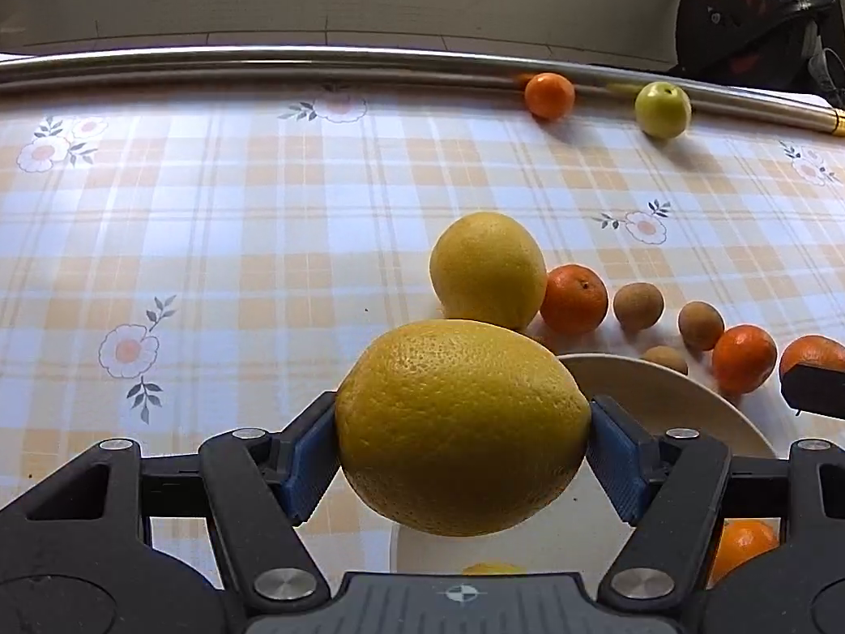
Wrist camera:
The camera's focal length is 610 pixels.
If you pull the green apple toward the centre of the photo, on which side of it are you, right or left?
left

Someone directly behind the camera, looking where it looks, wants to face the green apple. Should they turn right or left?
right

